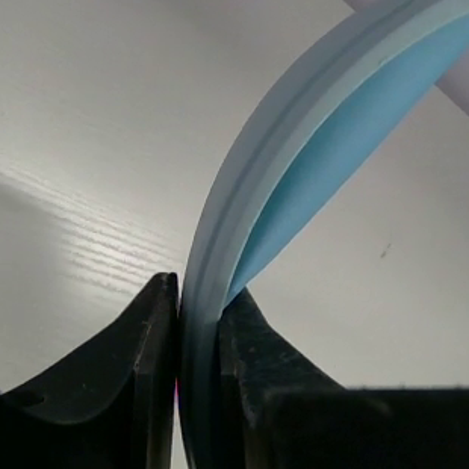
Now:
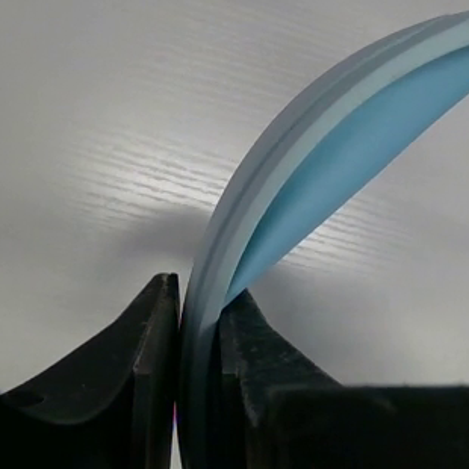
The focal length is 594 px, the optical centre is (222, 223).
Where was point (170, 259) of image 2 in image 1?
hidden
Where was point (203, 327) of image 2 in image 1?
moved
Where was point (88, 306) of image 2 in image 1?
hidden
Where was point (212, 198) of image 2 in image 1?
hidden
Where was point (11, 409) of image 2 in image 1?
on the gripper
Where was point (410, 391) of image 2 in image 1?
on the gripper
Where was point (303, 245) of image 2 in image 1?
hidden
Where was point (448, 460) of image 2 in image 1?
on the gripper
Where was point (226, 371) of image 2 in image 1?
on the gripper
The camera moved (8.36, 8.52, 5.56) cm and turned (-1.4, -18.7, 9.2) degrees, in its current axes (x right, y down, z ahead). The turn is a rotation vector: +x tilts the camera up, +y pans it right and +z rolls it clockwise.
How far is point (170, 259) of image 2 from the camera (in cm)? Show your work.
Match in image 1: hidden, so can't triangulate
Depth by eye ≈ 28.8 cm
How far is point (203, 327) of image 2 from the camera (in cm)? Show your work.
Match in image 1: it moved, so can't triangulate
Depth by eye ≈ 11.9 cm
